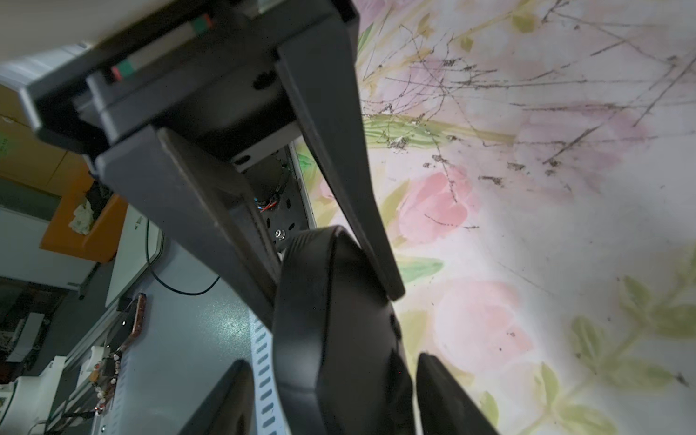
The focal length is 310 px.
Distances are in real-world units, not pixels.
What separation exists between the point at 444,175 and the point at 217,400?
0.796 feet

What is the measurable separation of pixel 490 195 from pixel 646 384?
0.13 meters

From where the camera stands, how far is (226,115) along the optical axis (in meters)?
0.10

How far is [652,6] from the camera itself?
0.21 metres

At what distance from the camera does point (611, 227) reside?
192 mm

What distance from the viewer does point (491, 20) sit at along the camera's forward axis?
0.30 metres

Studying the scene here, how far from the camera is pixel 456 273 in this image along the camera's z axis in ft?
0.80

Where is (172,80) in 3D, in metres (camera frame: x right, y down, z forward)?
(-0.048, -0.035, 0.081)

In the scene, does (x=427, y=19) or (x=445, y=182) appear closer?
(x=445, y=182)

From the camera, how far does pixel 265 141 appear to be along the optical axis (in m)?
0.13

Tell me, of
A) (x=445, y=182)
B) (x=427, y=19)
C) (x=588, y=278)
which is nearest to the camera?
(x=588, y=278)

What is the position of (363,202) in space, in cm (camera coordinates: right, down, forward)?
(0.4, -0.4, 9.4)

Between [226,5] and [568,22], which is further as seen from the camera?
[568,22]

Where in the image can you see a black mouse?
(338, 384)

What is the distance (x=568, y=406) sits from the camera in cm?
18.1

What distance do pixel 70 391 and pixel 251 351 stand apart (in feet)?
2.02

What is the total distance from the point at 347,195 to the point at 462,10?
0.33 meters

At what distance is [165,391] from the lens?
0.45 metres
